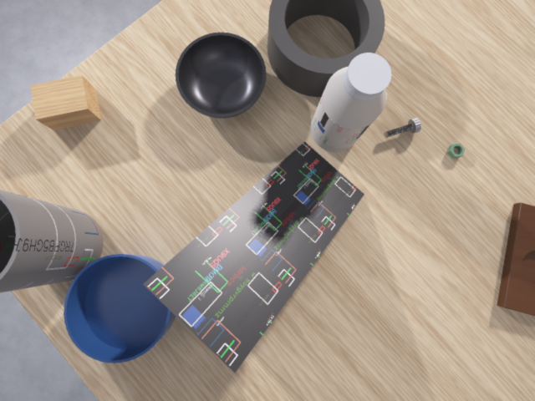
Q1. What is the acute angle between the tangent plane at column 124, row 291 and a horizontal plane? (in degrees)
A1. 0

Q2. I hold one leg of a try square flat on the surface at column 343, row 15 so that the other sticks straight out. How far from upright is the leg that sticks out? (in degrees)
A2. 90

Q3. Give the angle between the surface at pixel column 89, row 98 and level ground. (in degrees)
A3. 89

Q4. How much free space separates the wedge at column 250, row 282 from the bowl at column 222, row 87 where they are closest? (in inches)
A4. 2.2

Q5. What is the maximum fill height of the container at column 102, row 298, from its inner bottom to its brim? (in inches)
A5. 1.2

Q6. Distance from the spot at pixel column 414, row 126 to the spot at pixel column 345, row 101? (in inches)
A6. 4.7

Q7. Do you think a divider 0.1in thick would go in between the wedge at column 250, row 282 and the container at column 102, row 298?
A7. yes

